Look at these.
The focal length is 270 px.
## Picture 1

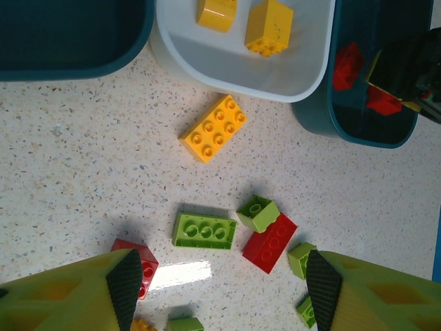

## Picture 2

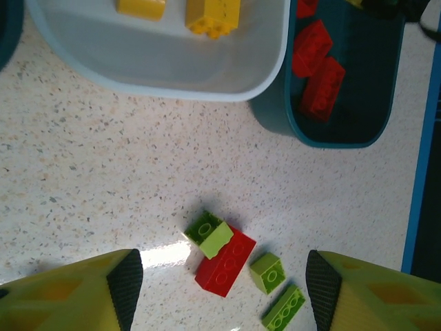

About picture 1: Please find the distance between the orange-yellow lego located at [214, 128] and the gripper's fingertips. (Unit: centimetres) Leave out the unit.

17.4

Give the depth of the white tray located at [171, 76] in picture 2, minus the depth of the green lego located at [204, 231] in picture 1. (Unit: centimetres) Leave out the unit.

-4.9

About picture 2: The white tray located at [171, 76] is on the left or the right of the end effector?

left

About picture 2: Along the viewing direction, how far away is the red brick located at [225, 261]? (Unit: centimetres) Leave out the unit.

25.9

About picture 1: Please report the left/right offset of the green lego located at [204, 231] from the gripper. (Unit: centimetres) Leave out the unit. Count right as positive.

-2.0

